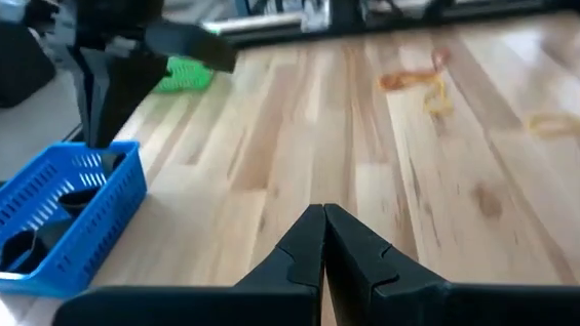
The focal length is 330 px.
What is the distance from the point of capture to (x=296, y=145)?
38.0cm

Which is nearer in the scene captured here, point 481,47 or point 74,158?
point 74,158

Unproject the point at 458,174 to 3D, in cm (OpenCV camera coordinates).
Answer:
(15.6, 1.1, 30.4)

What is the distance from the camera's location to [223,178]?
1.170 ft

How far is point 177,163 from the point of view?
391 millimetres

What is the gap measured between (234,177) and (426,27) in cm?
44.3

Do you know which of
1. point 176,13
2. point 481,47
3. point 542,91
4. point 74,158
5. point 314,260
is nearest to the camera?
point 314,260

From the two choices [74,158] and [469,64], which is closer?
[74,158]

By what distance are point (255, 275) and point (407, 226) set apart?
0.236 m

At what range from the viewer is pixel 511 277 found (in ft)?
0.739

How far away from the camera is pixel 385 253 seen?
0.070 metres

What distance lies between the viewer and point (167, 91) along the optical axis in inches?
21.37

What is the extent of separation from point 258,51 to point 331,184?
37.8 cm

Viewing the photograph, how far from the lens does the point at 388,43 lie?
0.547m

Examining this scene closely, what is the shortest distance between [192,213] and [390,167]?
199mm

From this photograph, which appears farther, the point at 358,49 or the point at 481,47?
the point at 358,49

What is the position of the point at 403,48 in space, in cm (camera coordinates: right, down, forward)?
(18.2, -18.2, 52.5)

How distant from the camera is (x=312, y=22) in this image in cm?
62.1

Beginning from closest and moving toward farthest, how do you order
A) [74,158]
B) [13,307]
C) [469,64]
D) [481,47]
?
[13,307] < [74,158] < [469,64] < [481,47]

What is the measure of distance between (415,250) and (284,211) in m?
0.117

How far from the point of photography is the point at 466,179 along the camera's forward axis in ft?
0.979

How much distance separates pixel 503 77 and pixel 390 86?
5.51 inches

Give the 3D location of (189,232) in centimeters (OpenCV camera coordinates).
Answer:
(-9.2, 6.4, 30.7)
